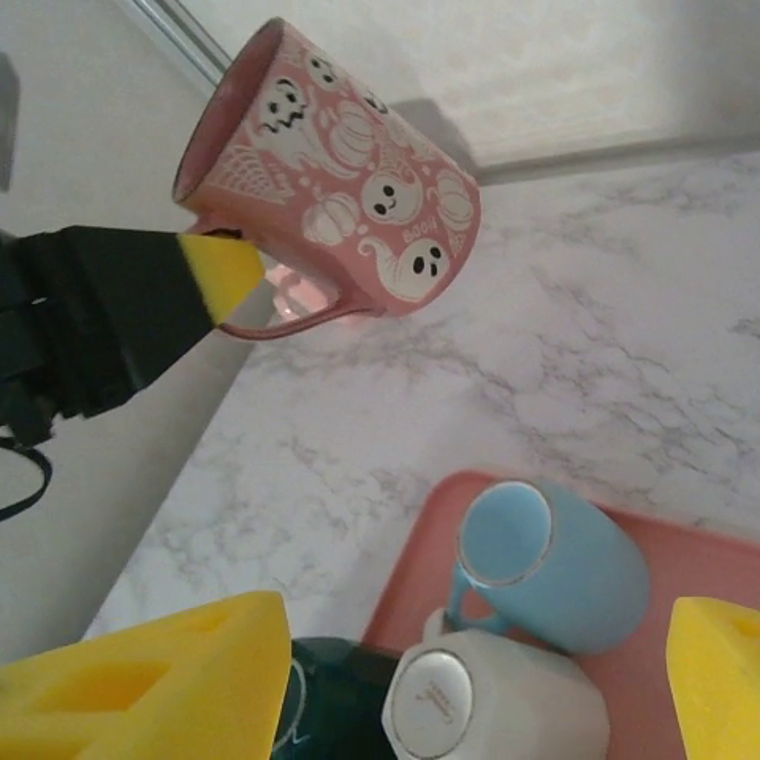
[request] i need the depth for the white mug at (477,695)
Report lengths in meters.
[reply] 0.269 meters
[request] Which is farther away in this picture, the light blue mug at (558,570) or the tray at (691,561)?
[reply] The tray
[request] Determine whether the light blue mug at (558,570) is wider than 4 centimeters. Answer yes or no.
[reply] Yes
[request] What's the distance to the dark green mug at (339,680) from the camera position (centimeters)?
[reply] 32.8 centimeters
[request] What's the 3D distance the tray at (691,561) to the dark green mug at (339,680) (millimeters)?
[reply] 206 millimeters
